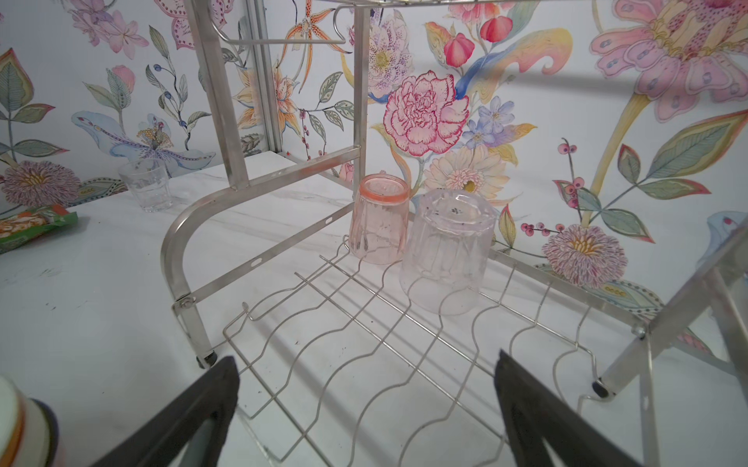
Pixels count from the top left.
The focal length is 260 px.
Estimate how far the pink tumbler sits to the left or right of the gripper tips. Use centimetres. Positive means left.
-3.2

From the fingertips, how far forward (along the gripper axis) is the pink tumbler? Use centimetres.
19.0

